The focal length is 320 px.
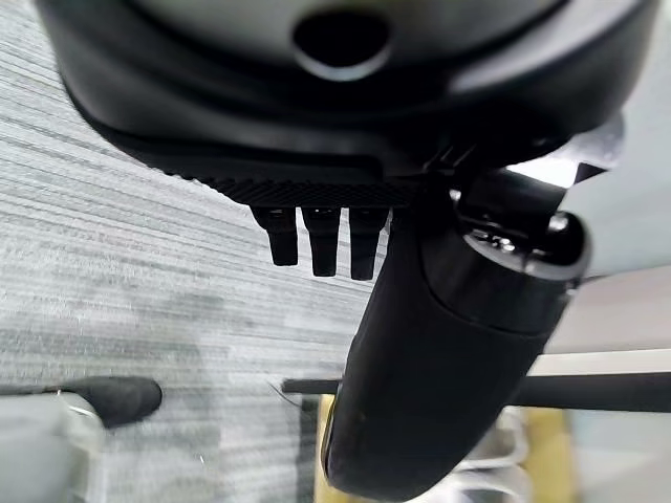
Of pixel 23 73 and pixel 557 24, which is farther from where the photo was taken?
pixel 23 73

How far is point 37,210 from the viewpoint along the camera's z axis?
0.436 m

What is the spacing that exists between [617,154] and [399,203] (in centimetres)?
3.7

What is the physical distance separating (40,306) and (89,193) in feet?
0.579

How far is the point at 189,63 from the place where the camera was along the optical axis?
0.041 metres

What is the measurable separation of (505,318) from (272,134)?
0.048 metres

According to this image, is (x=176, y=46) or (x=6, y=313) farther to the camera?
(x=6, y=313)

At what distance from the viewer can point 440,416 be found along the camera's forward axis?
0.066m

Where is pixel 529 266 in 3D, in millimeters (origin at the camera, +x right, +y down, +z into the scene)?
(28, 0, 49)

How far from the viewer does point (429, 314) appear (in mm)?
56

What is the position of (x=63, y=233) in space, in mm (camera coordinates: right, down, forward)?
(-409, -45, 449)

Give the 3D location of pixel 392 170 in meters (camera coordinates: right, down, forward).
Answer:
(0.007, -0.017, 0.056)

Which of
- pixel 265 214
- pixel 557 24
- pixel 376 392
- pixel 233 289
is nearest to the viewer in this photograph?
pixel 557 24

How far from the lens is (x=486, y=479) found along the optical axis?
31.9cm

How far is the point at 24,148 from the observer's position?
17.37 inches

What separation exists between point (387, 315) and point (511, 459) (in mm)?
364

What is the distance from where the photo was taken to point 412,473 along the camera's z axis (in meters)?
0.076

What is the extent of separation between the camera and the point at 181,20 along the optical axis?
3.7 centimetres

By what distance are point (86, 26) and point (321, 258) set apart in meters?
0.146

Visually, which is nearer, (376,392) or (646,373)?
(376,392)

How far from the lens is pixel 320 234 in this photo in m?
0.148

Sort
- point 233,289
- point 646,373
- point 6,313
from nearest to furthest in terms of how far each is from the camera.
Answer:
point 646,373 < point 6,313 < point 233,289

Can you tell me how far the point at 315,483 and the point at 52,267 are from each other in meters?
0.555
